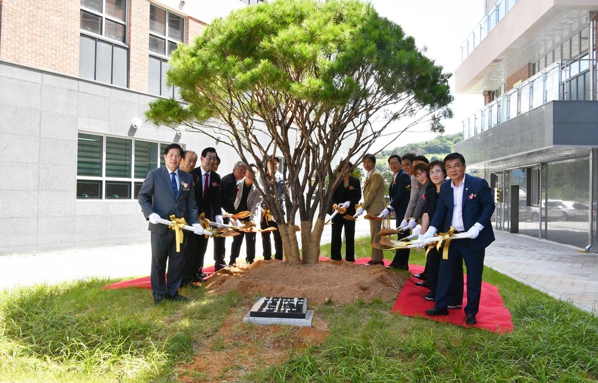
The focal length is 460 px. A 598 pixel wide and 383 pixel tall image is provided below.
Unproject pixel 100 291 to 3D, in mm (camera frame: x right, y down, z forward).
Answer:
(-2516, 1269, 5891)

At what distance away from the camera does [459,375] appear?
345 centimetres

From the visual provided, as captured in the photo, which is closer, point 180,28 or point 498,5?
point 180,28

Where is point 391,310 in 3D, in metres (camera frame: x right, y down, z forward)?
(1.03, 1.33, 5.18)

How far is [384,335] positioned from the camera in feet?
13.9

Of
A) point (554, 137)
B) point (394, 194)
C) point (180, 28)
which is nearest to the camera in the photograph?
point (394, 194)

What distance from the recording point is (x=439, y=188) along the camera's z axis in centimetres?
591

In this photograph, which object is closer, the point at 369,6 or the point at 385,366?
the point at 385,366

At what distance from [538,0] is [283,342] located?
13.7 meters

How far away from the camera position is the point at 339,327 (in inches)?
175

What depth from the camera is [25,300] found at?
513cm

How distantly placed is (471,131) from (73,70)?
1524cm

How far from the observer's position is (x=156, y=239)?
5352mm

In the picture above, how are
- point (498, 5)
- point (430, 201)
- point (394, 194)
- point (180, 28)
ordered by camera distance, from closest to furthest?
point (430, 201) → point (394, 194) → point (180, 28) → point (498, 5)

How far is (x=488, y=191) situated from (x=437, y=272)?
1.40 meters

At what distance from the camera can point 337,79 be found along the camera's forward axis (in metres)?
5.39

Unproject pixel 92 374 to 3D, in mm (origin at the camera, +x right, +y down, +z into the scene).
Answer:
(-1565, 1388, 3514)

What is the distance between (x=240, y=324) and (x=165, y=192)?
73.1 inches

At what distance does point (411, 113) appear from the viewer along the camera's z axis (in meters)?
6.93

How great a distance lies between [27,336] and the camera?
4.24 meters

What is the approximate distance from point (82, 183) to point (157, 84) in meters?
3.85

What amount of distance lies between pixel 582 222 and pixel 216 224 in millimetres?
11054

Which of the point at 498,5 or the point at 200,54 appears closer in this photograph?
the point at 200,54
